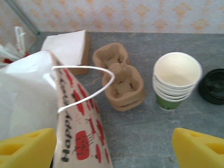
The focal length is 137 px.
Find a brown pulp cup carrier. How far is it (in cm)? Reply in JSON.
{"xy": [120, 78], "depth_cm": 41.0}
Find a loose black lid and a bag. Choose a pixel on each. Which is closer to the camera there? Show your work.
Loose black lid: pixel (213, 86), depth ≈ 37.5 cm
Bag: pixel (75, 140), depth ≈ 20.2 cm
Depths: 20.2 < 37.5
Closer to the camera: bag
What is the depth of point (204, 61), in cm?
46.7
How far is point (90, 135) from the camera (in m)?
0.271
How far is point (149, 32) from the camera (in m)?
0.599
